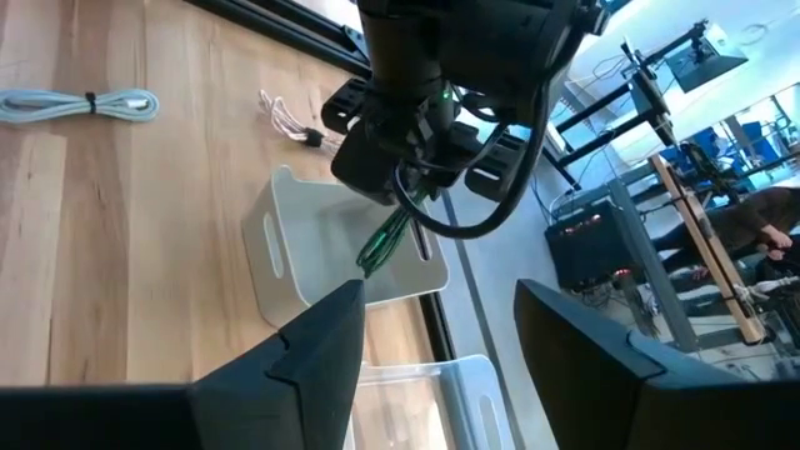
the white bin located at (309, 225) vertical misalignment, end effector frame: down 0.103 m
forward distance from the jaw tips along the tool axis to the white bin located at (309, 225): 0.328 m
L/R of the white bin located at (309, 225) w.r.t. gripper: left
